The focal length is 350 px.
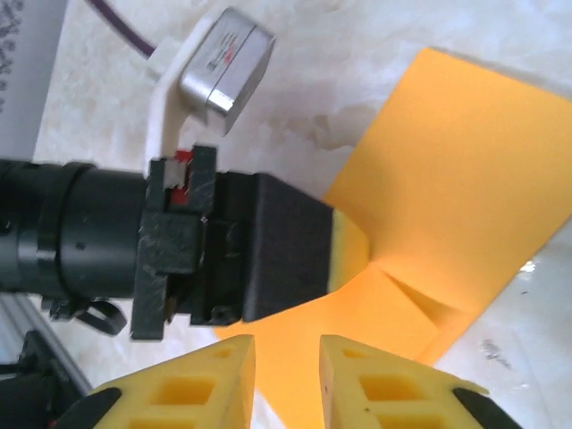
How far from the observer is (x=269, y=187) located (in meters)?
0.132

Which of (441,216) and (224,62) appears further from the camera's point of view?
(441,216)

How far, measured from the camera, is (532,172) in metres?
0.140

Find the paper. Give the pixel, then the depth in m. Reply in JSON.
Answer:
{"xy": [466, 170], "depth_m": 0.154}

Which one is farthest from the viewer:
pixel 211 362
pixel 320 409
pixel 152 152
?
pixel 320 409

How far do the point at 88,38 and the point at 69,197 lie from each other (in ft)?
1.327

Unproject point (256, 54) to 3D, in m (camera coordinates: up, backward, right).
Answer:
(0.065, -0.139, -0.012)

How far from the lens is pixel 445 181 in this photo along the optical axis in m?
0.159

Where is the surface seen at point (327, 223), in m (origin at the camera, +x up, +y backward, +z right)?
(-0.002, -0.140, 0.016)

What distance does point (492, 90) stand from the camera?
15.1 centimetres

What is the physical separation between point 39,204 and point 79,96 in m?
0.373

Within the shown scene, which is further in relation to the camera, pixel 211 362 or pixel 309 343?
pixel 309 343

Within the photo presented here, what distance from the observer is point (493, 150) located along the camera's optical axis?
149 mm

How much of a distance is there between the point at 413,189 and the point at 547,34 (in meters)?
0.080

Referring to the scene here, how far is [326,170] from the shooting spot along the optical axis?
0.198 metres

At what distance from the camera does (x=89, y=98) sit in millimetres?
406

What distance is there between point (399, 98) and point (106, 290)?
0.158m

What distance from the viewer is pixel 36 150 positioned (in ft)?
1.638
